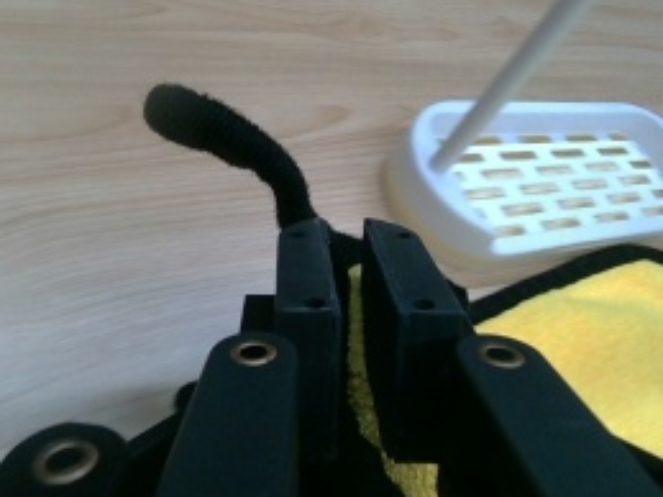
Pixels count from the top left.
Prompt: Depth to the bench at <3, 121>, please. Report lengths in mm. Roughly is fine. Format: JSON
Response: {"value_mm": 176}

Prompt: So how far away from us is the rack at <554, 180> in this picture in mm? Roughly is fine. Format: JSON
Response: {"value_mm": 247}

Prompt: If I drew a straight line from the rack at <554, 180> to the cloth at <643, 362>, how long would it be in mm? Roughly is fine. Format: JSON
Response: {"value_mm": 81}

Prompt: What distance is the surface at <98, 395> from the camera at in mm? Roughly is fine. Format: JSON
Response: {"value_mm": 143}

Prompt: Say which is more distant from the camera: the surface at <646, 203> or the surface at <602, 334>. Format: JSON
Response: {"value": "surface at <646, 203>"}

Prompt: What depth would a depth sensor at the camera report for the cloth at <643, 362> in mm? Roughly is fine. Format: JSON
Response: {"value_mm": 215}

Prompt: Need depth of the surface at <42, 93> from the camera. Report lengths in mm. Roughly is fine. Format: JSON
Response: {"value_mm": 187}

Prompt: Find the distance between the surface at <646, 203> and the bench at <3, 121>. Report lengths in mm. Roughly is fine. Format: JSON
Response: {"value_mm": 267}

